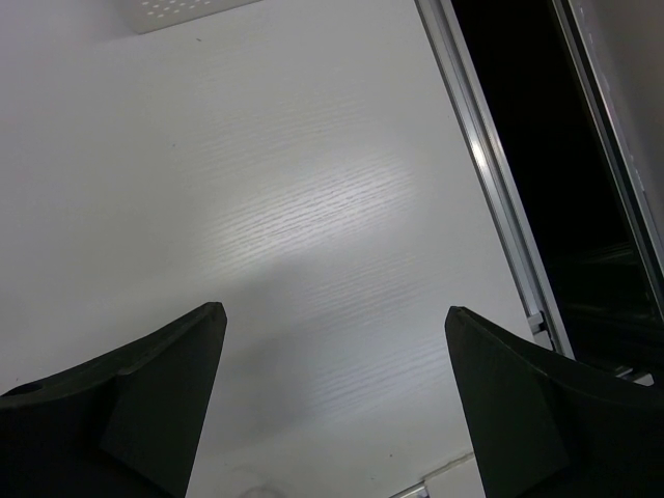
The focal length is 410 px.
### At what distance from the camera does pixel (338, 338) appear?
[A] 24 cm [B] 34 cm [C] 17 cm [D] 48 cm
B

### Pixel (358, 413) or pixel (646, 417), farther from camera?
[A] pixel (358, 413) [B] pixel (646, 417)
A

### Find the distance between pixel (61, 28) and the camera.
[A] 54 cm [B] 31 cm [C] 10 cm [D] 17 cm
B

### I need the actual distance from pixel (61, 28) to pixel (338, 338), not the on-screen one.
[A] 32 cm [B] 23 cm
A

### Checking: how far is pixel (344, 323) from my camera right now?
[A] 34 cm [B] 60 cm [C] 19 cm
A

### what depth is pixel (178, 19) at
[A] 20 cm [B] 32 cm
B

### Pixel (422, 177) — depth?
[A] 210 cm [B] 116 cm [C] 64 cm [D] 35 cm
D

